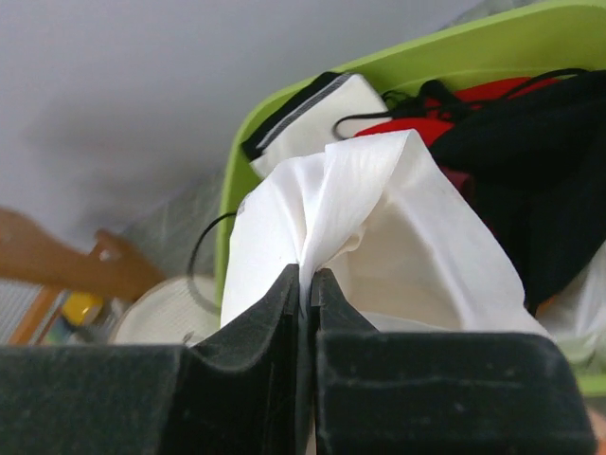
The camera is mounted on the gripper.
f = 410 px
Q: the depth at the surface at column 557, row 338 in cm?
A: It's 23.6 centimeters away.
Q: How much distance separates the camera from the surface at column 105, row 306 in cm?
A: The camera is 53.6 centimeters from the surface at column 105, row 306.
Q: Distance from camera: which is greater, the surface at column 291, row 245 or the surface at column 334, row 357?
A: Looks like the surface at column 291, row 245.
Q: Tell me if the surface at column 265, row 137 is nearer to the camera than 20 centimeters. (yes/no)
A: No
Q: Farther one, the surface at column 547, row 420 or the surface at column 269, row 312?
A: The surface at column 269, row 312 is the farther one.
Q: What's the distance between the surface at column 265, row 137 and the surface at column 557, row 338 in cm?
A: They're about 26.6 centimeters apart.
